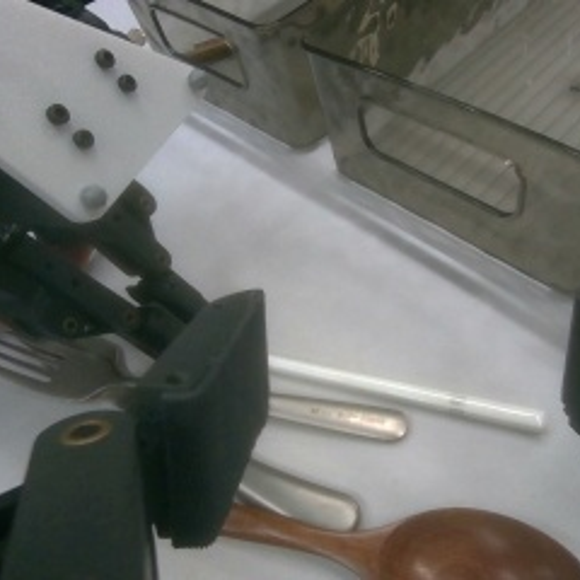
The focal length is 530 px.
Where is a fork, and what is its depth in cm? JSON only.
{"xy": [13, 356], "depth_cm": 23.4}
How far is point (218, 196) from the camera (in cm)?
29.5
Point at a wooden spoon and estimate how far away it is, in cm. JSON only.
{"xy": [462, 547], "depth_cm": 16.2}
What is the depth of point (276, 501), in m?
0.191
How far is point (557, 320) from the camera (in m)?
0.222
